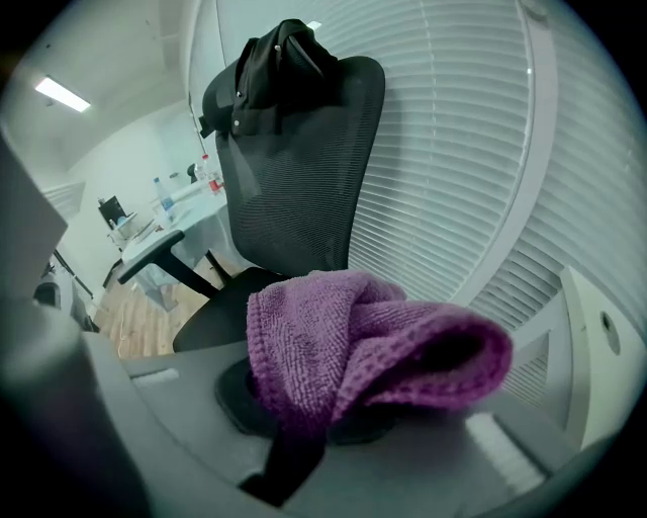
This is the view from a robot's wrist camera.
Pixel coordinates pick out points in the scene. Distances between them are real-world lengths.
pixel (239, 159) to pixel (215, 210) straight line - 25.5 centimeters.
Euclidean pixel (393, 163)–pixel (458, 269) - 27.0 centimeters.
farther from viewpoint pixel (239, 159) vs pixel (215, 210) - Pixel (215, 210).
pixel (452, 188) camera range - 21.2 centimeters.
